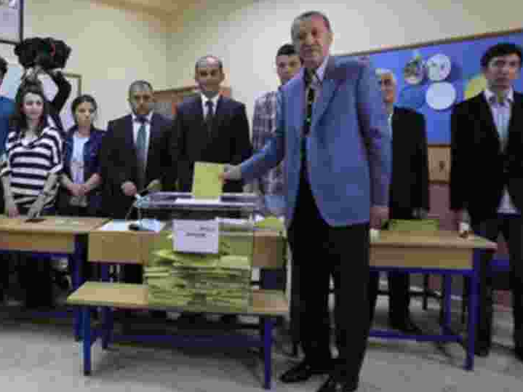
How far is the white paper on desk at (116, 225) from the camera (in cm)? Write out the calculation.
Edges: (98, 228), (131, 229)
True span: about 19.5 cm
Span in the image = sqrt((131 - 98)^2 + (229 - 228)^2) = 33 px
Focal length: about 460 px
Depth = focal length * true span / span in the image = 460 * 19.5 / 33 = 271.8 cm
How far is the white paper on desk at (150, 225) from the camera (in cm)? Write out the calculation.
Edges: (138, 222), (165, 226)
True span: about 15.1 cm
Span in the image = sqrt((165 - 138)^2 + (226 - 222)^2) = 27 px
Depth = focal length * true span / span in the image = 460 * 15.1 / 27 = 257.3 cm
